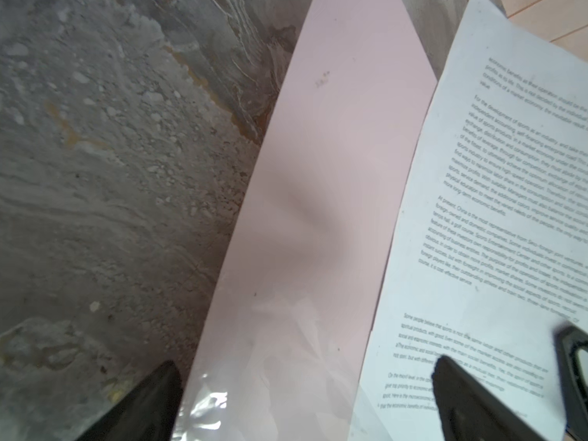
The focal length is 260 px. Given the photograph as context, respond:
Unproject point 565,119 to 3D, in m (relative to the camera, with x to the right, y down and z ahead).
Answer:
(0.210, -0.073, 0.193)

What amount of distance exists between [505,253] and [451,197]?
0.06 meters

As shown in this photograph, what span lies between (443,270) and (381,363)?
73mm

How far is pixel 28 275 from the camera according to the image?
9.0 cm

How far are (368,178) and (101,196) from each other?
0.435 ft

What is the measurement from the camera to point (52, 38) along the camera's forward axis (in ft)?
0.31

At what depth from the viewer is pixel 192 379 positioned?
117mm

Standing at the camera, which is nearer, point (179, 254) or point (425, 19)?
point (179, 254)

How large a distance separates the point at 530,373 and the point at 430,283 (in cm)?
11.5

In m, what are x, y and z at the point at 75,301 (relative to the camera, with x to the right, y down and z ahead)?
(-0.077, 0.027, 0.096)

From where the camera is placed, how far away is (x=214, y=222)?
12.3cm

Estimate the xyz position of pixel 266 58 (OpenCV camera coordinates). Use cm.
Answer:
(-1.4, -7.9, 13.8)

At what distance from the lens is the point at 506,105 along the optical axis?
188mm

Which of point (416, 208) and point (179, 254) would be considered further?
point (416, 208)

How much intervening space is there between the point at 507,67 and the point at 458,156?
0.09 m

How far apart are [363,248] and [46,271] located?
0.14 meters

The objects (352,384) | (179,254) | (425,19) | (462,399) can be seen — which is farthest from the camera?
(425,19)

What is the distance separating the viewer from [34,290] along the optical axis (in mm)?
91

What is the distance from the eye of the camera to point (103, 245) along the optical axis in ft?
0.33

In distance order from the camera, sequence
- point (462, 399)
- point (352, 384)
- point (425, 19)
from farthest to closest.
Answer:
point (425, 19) → point (352, 384) → point (462, 399)

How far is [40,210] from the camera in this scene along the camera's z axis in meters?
0.09

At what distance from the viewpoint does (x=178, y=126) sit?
0.378 feet

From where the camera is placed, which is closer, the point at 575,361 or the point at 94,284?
the point at 94,284
